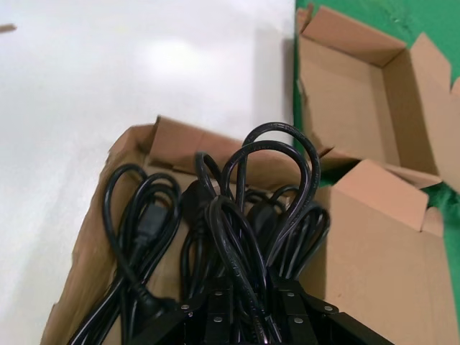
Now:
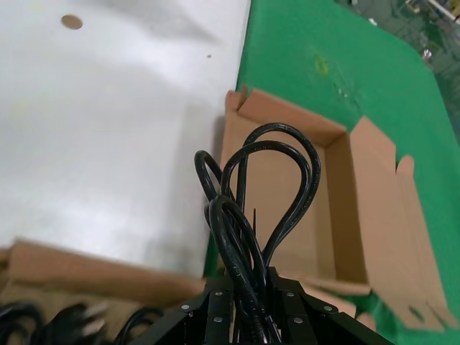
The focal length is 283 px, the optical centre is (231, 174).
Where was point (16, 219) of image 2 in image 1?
[138, 119]
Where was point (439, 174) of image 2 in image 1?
out of view
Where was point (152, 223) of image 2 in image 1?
[243, 126]
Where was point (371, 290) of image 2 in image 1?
[443, 181]
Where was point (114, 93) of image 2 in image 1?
[193, 17]
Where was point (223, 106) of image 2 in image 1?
[287, 30]
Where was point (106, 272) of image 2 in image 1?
[228, 149]
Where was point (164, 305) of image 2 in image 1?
[267, 187]
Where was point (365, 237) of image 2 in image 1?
[432, 138]
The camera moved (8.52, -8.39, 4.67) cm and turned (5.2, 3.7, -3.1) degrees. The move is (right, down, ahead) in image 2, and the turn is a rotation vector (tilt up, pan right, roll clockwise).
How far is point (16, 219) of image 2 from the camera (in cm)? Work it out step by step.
Same point in image 1: (138, 119)
Lens distortion: small
Without the rotation = (138, 119) rotated by (-5.2, -3.7, 3.1) degrees = (121, 139)
Disparity in x = 121 − 16 = 105 px
Pixels from centre = 121 − 231 = -110 px
Depth = (focal length × move right − pixels from centre × move ahead) ÷ disparity = (283 × 8.52 − (-110) × 4.67) ÷ 105 = (2411.16 − (-513.7)) ÷ 105 = 2924.86 ÷ 105 = 27.9 cm
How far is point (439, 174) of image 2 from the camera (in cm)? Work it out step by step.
Same point in image 1: out of view, so can't triangulate
Depth ≈ 61.0 cm
